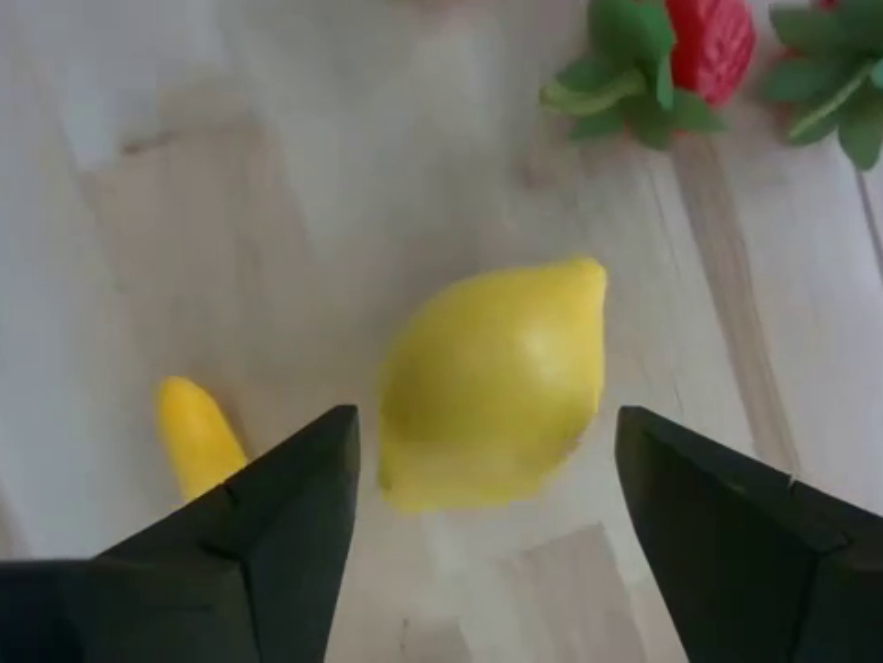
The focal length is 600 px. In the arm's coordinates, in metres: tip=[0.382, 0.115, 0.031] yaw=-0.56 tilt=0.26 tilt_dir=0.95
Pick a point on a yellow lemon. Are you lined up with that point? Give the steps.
Yellow lemon: at (495, 385)
Going straight down, the gripper lands at: (506, 432)
Gap right in the picture ≈ -0.003 m
Gap up in the picture ≈ 0.009 m
Picture right, in the arm's axes = (cos(yaw), sin(yaw)) = (cos(-0.56), sin(-0.56)) = (0.847, -0.531)
Picture up, in the arm's axes = (-sin(yaw), cos(yaw)) = (0.531, 0.847)
Move = gap right × picture right + gap up × picture up = -0.003 × (0.847, -0.531) + 0.009 × (0.531, 0.847) = (0.002, 0.009) m
New position = tip + move = (0.382, 0.115) + (0.002, 0.009) = (0.384, 0.124) m
Length of the move = √(0.002² + 0.009²) = 0.009 m
Lined up (within 0.02 m)? 0.009 < 0.02, so yes
